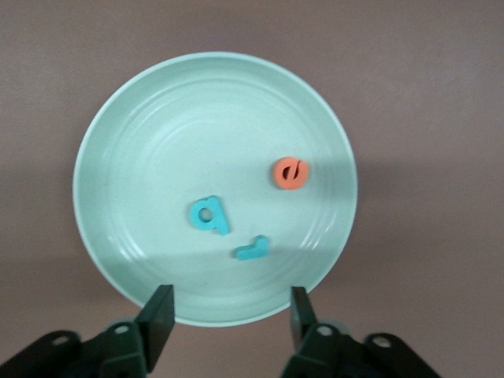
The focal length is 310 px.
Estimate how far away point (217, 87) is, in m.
0.215
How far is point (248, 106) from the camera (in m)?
0.222
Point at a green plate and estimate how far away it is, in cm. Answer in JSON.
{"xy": [141, 141], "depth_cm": 21.8}
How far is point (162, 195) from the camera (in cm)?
23.0
